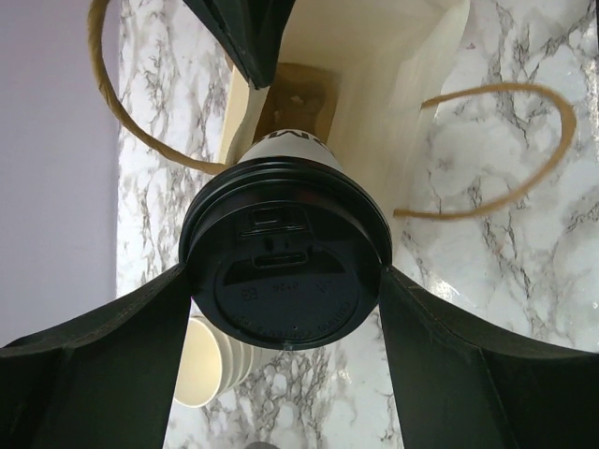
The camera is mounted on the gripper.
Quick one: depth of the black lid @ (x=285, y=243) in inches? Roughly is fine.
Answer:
approximately 5 inches
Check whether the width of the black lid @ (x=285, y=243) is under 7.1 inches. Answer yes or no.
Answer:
yes
